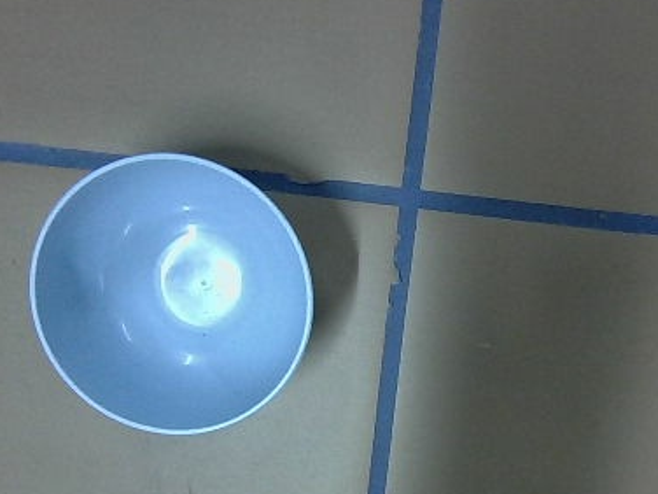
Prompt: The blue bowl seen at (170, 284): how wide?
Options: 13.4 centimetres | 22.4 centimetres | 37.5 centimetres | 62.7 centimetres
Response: 13.4 centimetres

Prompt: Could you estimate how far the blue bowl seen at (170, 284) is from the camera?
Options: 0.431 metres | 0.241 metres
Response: 0.431 metres

